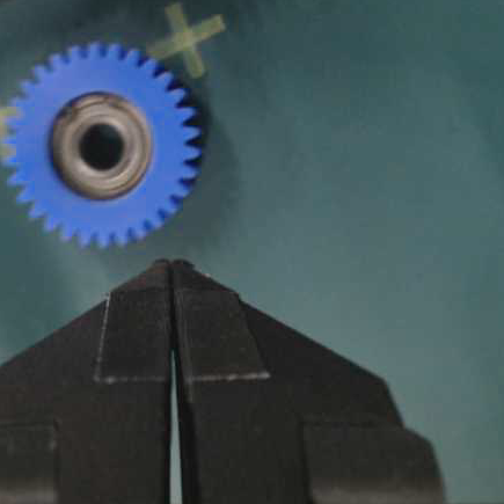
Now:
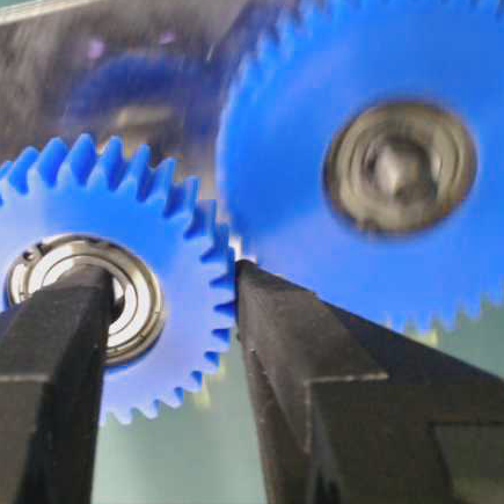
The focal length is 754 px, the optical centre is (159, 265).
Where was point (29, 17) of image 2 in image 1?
out of view
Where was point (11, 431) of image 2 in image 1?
on the gripper
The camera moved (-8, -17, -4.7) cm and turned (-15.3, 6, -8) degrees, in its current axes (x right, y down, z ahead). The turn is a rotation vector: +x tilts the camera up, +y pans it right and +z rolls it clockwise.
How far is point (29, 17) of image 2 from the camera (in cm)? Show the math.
Match in image 1: out of view, so can't triangulate
Depth by eye: about 21.4 cm
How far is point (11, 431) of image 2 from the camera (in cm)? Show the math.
Match in image 1: it moves with the camera, so can't triangulate
Depth by eye: about 8.4 cm
